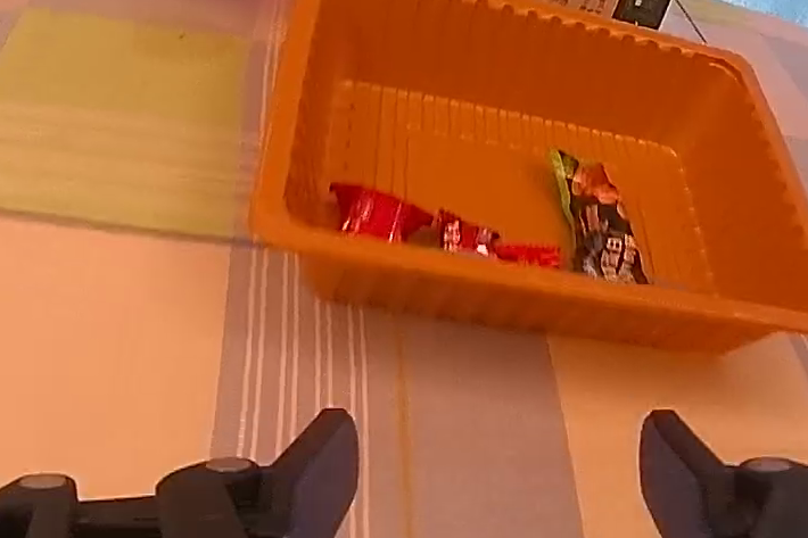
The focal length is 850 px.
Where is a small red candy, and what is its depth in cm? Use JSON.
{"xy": [369, 213], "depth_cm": 37.2}
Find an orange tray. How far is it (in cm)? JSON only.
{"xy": [439, 94], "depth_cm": 49.0}
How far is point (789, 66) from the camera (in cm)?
72.1
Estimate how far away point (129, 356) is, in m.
0.31
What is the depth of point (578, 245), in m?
0.43
